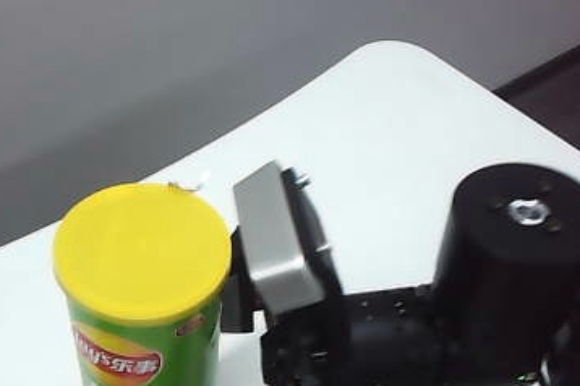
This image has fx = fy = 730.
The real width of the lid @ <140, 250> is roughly 70 mm.
